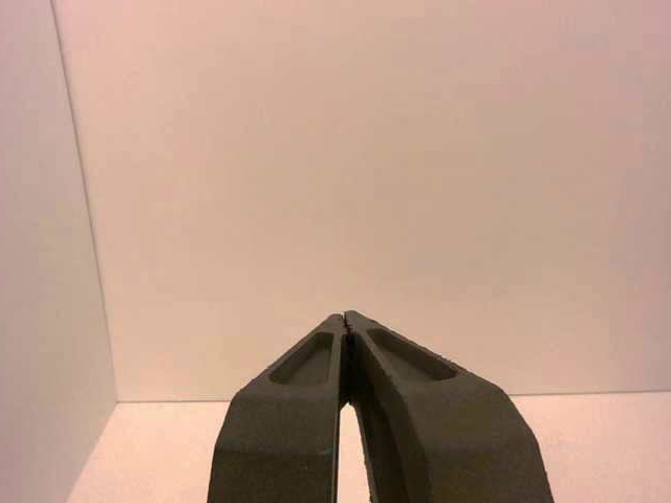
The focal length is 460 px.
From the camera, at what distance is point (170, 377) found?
0.654 m

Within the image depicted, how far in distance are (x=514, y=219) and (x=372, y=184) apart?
0.638ft

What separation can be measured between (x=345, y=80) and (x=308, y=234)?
19.3 cm

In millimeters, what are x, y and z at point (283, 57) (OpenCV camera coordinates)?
(-59, -221, 514)

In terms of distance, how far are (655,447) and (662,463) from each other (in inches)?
1.06

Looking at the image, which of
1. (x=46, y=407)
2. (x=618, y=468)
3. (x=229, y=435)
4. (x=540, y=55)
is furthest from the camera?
(x=618, y=468)

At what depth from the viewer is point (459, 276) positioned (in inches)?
24.81

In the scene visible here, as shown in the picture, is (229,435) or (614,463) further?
(614,463)

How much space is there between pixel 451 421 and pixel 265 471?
0.031 m

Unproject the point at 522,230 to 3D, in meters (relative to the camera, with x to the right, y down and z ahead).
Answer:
(0.247, -0.029, 0.613)

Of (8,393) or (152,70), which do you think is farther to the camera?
(152,70)

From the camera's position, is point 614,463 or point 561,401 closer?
point 614,463

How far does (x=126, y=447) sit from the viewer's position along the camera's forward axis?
58.2cm

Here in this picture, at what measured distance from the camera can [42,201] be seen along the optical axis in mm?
467

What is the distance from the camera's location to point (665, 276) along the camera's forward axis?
65.5 cm

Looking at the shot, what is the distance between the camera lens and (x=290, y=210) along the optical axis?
0.578 m

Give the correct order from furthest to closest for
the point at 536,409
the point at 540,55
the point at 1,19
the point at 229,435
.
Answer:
the point at 536,409 > the point at 540,55 > the point at 1,19 > the point at 229,435

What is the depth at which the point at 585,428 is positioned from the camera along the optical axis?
64.8 cm

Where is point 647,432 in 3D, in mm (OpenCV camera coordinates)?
(436, 254, 649)

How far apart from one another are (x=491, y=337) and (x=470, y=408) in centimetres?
63.3

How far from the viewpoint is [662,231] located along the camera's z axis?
2.063ft

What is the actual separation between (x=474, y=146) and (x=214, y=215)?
335 millimetres

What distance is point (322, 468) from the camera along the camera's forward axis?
0.224ft
